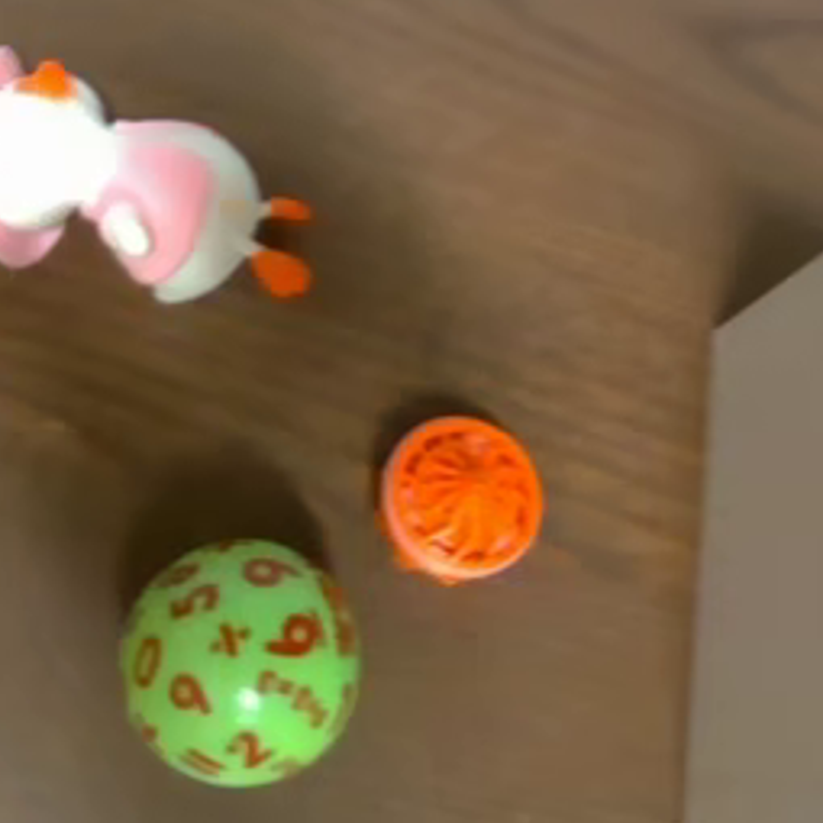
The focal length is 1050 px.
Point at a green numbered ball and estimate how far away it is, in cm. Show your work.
Position in the image: (240, 637)
Edges: (238, 540), (238, 785)
Size in the image = 785 - 540 = 245 px
Real size ≈ 6.3 cm
Distance = focal length * real size / size in the image = 1050 * 6.3 / 245 = 27.0 cm
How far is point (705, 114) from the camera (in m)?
0.443
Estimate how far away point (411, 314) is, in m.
0.380
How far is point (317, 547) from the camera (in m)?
0.344
